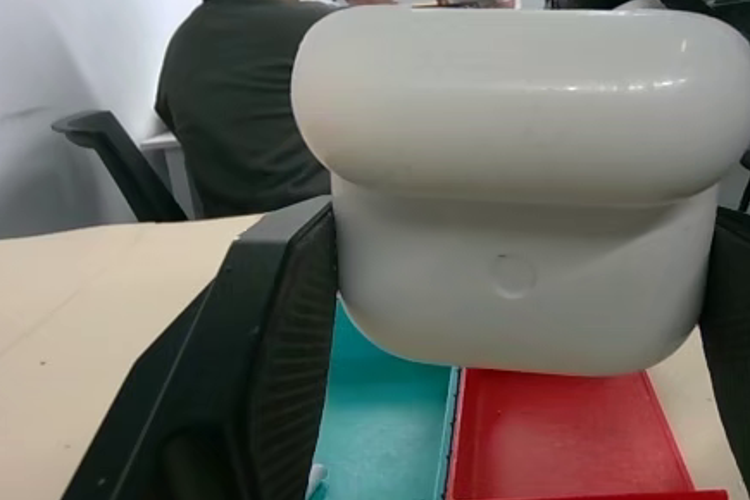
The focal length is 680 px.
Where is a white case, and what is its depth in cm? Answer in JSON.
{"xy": [523, 199], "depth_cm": 8.0}
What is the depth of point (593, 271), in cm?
8.7
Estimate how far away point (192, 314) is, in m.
0.070
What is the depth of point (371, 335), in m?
0.095
